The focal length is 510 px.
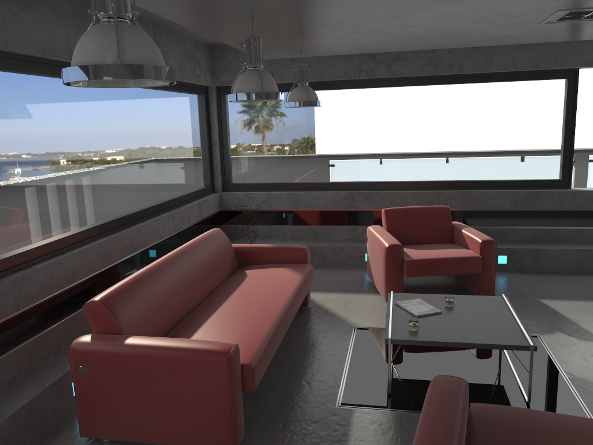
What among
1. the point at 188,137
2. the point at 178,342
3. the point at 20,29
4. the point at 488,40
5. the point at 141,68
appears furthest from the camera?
the point at 188,137

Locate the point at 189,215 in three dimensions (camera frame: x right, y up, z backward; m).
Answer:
(-1.32, 0.08, -6.33)

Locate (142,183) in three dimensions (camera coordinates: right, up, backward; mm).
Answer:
(-1644, 418, -5490)

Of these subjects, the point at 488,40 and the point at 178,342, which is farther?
the point at 488,40

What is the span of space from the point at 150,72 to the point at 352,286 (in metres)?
4.67

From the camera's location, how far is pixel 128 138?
17.0ft

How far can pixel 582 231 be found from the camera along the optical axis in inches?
258

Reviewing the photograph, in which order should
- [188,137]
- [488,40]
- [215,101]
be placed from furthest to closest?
[215,101], [188,137], [488,40]

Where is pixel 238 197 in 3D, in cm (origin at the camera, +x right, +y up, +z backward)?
(-83, 36, -737)

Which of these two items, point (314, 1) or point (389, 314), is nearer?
point (314, 1)

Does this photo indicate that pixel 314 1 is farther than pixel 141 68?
Yes

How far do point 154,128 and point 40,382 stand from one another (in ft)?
10.4

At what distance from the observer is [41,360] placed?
372 cm

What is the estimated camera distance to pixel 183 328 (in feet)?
12.2

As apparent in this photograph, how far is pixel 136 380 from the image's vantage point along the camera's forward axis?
3.02 metres

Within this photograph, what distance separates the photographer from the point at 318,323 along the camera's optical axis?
499cm

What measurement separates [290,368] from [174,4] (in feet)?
9.05

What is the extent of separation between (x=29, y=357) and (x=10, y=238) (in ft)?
2.78

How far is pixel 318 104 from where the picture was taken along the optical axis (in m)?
5.19

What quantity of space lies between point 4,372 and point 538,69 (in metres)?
6.37

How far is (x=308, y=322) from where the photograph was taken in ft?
16.5

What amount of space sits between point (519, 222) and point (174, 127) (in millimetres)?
4552

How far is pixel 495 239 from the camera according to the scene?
678 centimetres
